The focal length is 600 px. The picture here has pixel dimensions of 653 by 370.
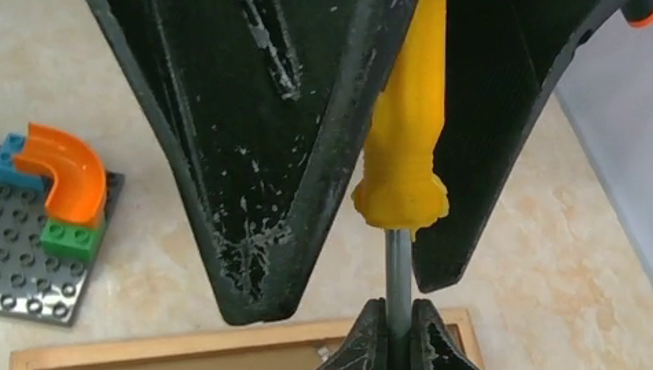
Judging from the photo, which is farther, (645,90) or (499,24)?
(645,90)

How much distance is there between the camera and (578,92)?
2.317 feet

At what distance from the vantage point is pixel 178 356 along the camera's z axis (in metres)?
0.43

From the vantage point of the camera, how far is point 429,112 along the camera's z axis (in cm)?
10.8

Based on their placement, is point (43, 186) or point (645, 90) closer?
point (43, 186)

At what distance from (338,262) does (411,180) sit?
41.0 centimetres

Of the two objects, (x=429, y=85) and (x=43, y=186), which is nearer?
(x=429, y=85)

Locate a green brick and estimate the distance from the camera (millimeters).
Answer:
[70, 240], 439 millimeters

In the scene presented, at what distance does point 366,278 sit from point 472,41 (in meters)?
0.37

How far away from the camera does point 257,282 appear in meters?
0.09

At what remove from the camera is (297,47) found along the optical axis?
8.7cm

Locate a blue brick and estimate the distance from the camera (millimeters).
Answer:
[8,157], 462 millimeters

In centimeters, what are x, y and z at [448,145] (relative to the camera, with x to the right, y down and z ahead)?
(3.4, -1.1, 16.1)

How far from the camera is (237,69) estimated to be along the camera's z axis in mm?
93

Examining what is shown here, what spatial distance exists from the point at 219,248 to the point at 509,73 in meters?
0.10

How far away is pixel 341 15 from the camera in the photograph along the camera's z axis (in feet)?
0.27

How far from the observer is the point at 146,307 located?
0.46 meters

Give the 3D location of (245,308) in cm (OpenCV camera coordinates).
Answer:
(-1.2, 1.9, 9.4)

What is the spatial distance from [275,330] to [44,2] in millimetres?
371
